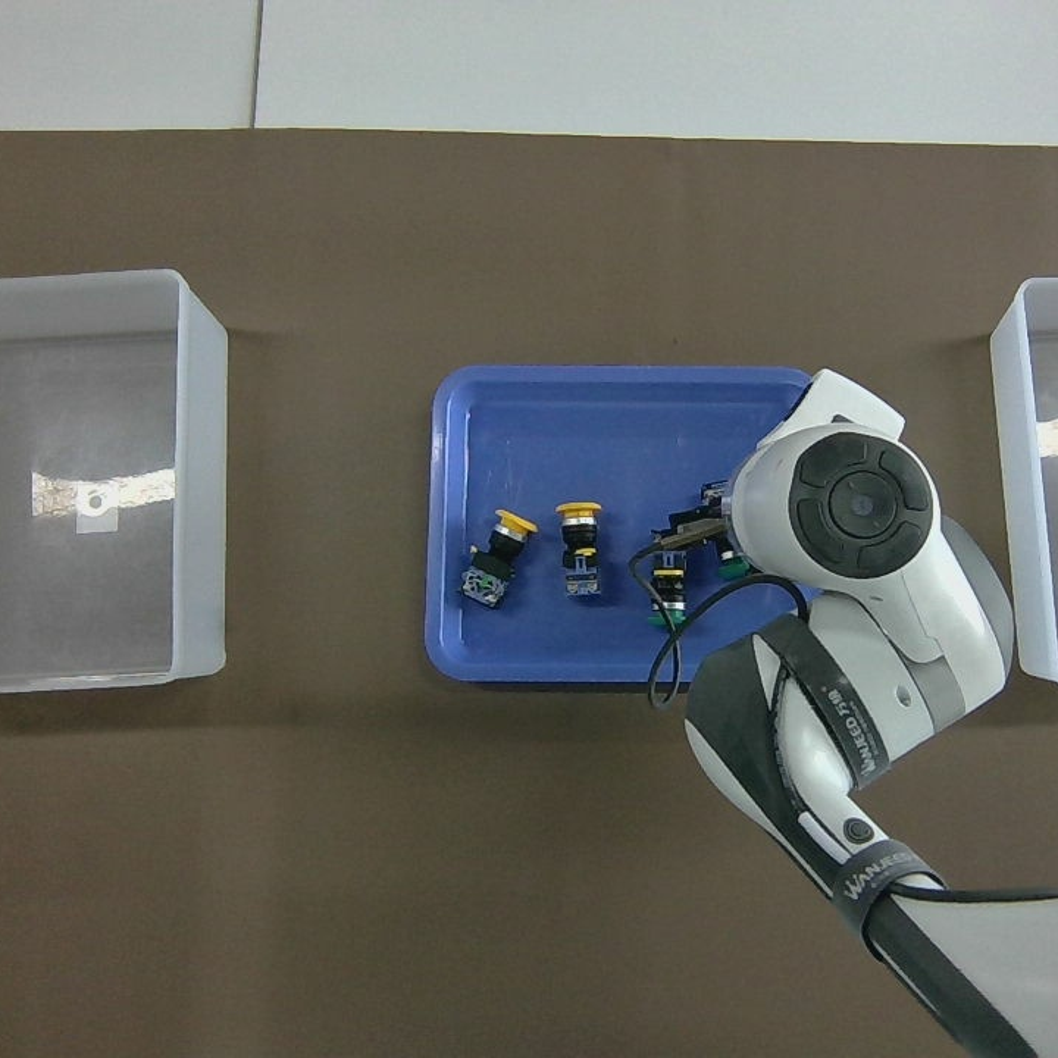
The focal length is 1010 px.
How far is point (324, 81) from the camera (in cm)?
93.5
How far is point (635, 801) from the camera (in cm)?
85.1
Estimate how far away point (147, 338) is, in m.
0.89
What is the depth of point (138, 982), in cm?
81.5
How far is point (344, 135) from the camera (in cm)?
92.7
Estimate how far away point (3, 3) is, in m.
0.95
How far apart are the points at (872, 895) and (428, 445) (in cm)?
57.9
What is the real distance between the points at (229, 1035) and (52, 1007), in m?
0.15
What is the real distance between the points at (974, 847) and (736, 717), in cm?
44.0
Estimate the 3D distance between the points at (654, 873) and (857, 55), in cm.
76.7
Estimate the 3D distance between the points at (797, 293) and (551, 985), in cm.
63.1
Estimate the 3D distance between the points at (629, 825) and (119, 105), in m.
0.81
